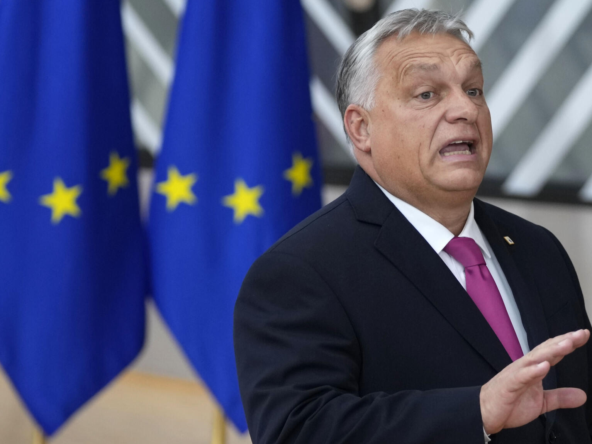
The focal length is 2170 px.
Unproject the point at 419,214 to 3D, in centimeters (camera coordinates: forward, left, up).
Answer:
(341, -19, 1)

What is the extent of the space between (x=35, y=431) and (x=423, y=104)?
17.0ft

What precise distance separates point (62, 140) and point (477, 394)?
4925 millimetres

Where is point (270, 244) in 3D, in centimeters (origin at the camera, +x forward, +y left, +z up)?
(776, 9, -8)

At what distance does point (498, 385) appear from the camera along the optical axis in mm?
2765

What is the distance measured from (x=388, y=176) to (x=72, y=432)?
7232mm

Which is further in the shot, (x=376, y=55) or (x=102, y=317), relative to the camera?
(x=102, y=317)

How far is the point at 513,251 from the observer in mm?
3605

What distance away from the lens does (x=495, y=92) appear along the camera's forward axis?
11691mm

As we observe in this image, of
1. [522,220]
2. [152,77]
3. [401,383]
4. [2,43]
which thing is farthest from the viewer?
[152,77]

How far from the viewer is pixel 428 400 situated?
2868 mm

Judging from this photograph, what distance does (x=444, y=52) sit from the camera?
3386 mm

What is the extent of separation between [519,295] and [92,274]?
171 inches

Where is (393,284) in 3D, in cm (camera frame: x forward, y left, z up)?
(319, -14, -9)

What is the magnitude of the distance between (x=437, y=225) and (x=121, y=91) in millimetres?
4579

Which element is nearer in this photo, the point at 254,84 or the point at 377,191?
the point at 377,191

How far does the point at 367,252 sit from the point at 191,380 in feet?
31.7

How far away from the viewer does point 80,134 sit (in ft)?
25.1

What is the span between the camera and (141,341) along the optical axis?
26.0 ft

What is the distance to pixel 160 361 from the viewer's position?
12992mm

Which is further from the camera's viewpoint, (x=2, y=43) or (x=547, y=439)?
(x=2, y=43)

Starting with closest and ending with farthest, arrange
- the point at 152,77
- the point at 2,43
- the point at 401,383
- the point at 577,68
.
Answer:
the point at 401,383 < the point at 2,43 < the point at 577,68 < the point at 152,77

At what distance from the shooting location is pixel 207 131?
797 centimetres
